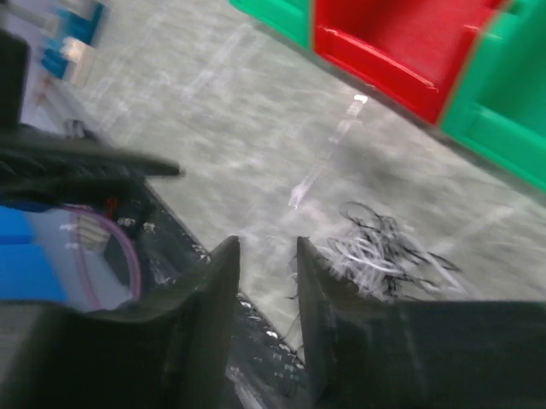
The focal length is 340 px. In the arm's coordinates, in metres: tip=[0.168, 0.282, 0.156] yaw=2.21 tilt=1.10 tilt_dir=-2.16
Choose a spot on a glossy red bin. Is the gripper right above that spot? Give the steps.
Glossy red bin: at (408, 47)
Going straight down, the gripper lands at: (374, 244)
Offset right in the picture ≈ 0.034 m
Offset up in the picture ≈ 0.152 m
Picture right, in the arm's axes = (cos(yaw), sin(yaw)) = (cos(2.21), sin(2.21)) = (-0.597, 0.803)
Picture up, in the arm's axes = (-sin(yaw), cos(yaw)) = (-0.803, -0.597)
Move = offset right * picture right + offset up * picture up = 0.034 * (-0.597, 0.803) + 0.152 * (-0.803, -0.597) = (-0.142, -0.063) m
New position = tip + move = (0.168, 0.282) + (-0.142, -0.063) = (0.026, 0.219) m
Length of the move = sqrt((-0.142)^2 + (-0.063)^2) = 0.155 m
Lined up (within 0.02 m)? 0.155 >= 0.02, so no
